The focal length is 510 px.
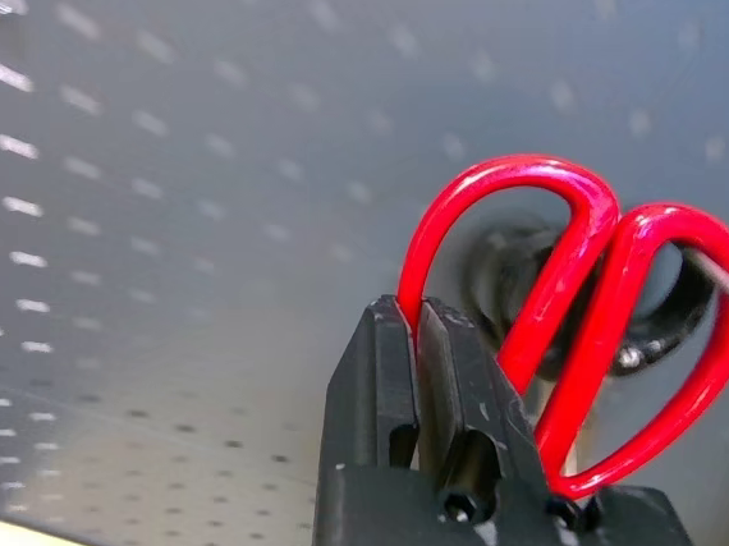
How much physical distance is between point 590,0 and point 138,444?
0.858ft

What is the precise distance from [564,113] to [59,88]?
15.9cm

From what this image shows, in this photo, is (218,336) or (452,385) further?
(218,336)

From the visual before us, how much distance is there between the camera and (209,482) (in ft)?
0.847

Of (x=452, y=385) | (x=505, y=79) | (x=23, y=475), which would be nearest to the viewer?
(x=452, y=385)

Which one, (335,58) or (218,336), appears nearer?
(335,58)

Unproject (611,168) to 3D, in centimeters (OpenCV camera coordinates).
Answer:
(7.4, -3.1, 15.0)

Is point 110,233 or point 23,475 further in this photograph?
point 23,475

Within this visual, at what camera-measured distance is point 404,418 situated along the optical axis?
80 millimetres

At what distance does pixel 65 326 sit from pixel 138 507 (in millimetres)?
122

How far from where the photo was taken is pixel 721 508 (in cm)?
21.1

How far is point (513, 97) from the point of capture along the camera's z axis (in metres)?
0.146

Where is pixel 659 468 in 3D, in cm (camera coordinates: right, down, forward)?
(12.2, 8.1, 20.3)

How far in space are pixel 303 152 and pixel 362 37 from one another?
0.039 m

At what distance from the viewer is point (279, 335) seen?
0.667 feet

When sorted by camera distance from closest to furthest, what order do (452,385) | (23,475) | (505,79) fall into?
(452,385) → (505,79) → (23,475)

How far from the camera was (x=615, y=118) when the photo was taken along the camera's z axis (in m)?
0.144

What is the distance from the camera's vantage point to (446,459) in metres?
0.076

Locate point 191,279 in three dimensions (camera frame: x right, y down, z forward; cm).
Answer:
(-6.7, 0.3, 19.7)

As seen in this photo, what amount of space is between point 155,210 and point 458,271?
11.0cm

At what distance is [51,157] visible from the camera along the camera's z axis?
0.181 metres

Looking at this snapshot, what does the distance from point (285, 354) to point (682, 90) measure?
0.532 ft

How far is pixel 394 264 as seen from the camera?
0.179 m
